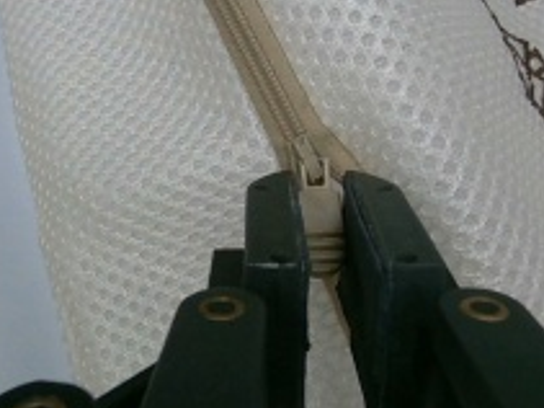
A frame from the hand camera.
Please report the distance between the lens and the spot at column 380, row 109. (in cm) 10.1
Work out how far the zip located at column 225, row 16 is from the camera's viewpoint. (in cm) 11.2
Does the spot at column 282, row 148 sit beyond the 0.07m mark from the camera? yes
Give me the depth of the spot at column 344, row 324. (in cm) 9.7
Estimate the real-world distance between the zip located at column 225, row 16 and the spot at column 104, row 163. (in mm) 50
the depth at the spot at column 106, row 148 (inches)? 5.5
